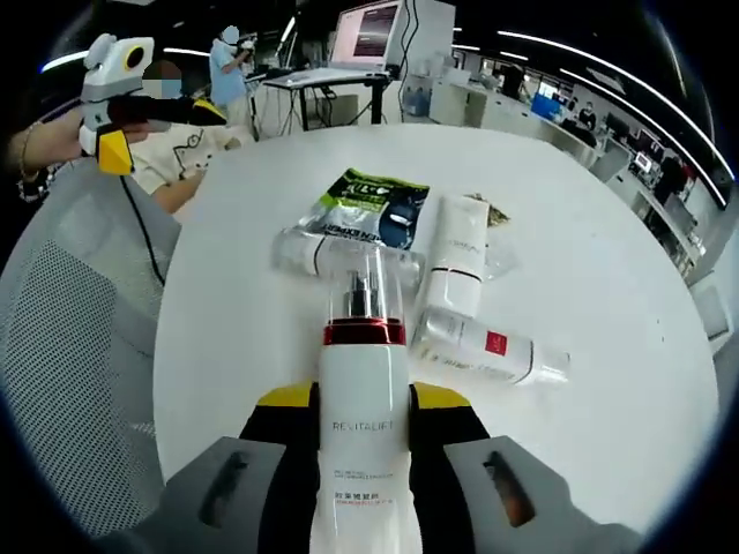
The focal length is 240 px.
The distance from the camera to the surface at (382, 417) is 3.3 inches.
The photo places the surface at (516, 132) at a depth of 72.2 inches.
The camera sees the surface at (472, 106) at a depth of 103.7 inches.
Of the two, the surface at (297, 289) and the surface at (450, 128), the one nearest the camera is the surface at (297, 289).
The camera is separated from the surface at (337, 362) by 3.7 inches.
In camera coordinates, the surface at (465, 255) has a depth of 7.4 inches.
